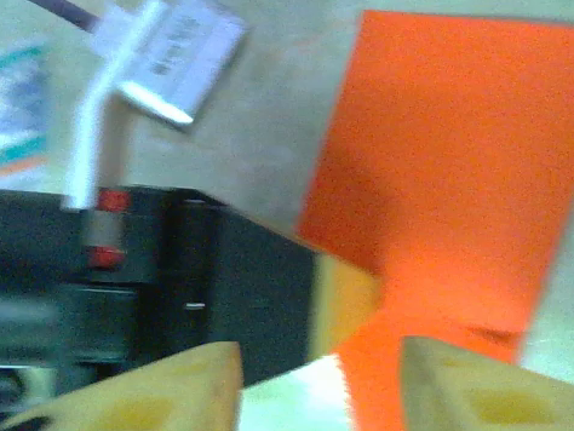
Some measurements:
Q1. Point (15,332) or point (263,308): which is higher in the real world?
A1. point (15,332)

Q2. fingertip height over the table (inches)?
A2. 3.5

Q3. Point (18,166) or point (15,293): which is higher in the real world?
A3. point (15,293)

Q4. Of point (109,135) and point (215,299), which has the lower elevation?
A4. point (215,299)

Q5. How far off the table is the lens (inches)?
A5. 6.7

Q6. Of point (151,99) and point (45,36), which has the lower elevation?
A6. point (45,36)

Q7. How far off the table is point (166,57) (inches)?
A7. 3.1

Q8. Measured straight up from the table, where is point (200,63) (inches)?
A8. 2.8

